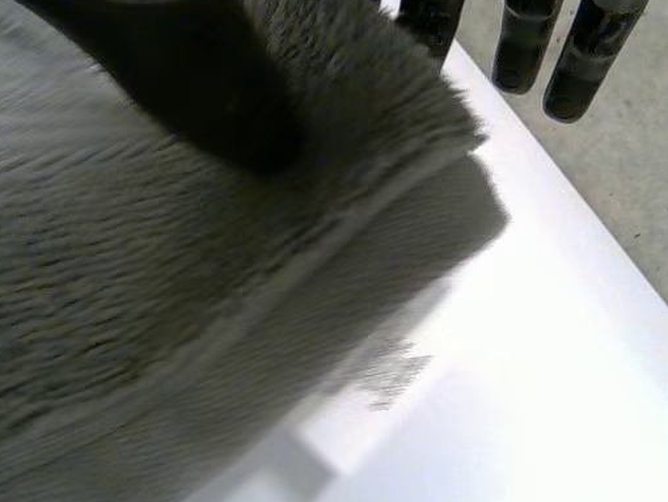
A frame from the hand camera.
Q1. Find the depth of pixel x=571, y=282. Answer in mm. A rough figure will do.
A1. 401

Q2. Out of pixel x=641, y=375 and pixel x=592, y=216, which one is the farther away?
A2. pixel x=592, y=216

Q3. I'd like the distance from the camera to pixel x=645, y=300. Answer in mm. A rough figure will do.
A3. 449

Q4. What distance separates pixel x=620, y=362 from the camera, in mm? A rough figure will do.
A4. 378

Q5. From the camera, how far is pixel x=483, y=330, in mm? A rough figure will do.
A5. 328

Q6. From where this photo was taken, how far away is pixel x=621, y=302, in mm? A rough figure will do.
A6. 425

